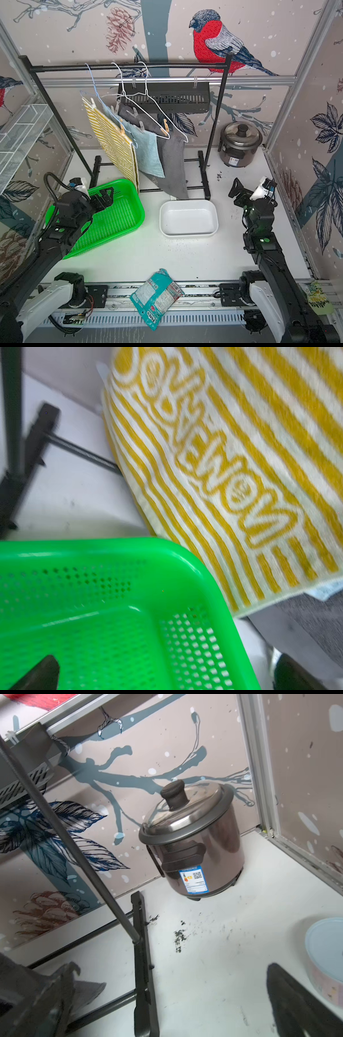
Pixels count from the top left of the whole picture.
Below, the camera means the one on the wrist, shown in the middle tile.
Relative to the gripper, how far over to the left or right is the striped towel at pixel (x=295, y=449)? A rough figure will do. 10cm right.
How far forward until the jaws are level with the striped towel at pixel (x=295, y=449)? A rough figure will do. Approx. 12cm.
